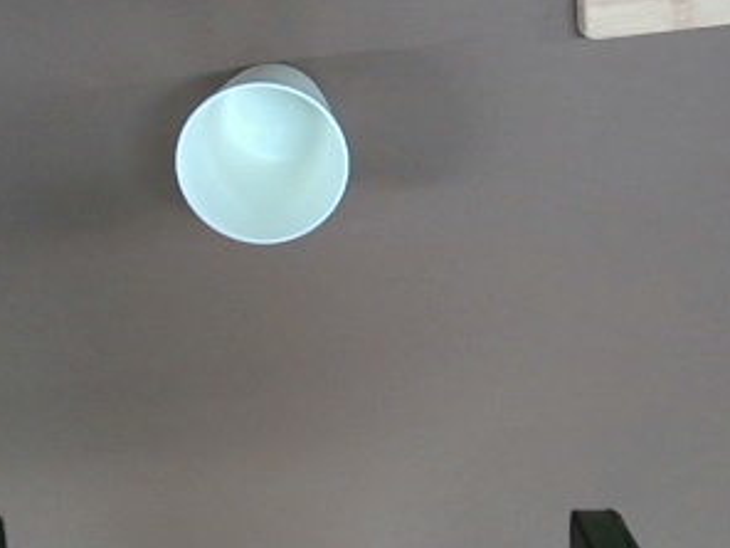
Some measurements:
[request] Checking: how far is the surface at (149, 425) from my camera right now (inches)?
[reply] Maybe 22.5 inches.
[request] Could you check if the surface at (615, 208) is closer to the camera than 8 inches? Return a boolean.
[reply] False
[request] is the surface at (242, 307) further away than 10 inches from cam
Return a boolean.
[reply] True
